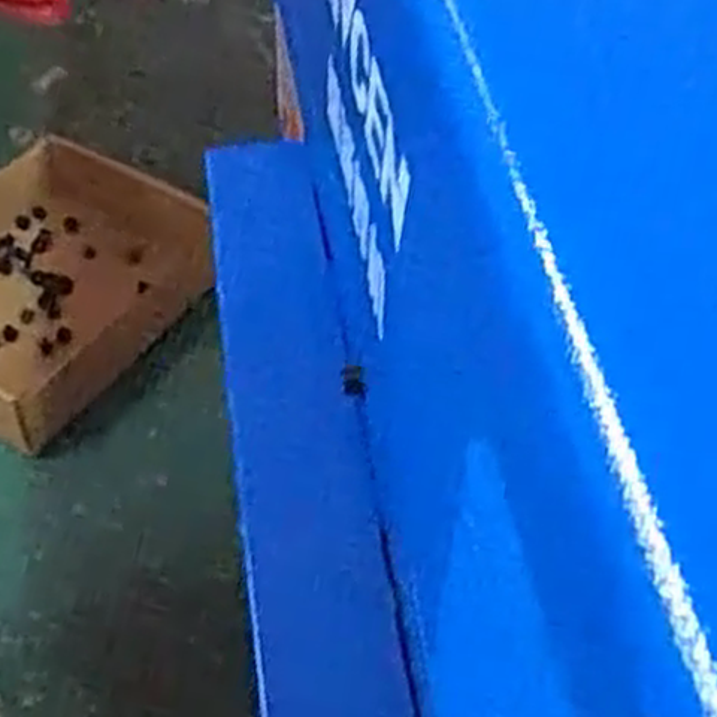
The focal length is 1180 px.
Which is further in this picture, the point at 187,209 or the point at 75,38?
the point at 75,38

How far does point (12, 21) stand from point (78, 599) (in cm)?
61.9

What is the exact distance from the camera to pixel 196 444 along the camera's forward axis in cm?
76.6

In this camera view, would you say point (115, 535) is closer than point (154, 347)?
Yes

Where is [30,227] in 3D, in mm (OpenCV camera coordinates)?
(-249, -99, 889)

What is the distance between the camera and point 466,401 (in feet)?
1.85

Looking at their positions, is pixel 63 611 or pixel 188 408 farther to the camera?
pixel 188 408

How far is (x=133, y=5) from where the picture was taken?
44.92 inches

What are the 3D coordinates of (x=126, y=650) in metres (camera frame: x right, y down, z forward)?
(-0.133, 0.167, 0.681)

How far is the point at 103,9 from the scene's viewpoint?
113.7 cm

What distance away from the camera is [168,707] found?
25.97 inches

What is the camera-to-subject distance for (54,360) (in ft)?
2.65

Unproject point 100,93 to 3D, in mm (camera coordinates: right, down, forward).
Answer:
(-228, -235, 1032)

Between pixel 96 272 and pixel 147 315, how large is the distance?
98 millimetres

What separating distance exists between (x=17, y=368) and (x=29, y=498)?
10.8 cm

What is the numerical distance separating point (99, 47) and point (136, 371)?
429mm

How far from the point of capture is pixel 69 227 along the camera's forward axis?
897mm

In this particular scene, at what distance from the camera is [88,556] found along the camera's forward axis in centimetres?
71.9

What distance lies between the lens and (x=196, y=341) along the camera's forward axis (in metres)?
0.80

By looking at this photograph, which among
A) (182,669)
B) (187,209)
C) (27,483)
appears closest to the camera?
(182,669)

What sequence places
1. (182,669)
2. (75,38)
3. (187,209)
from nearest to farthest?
(182,669), (187,209), (75,38)

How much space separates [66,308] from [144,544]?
209 millimetres

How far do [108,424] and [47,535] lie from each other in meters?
0.09
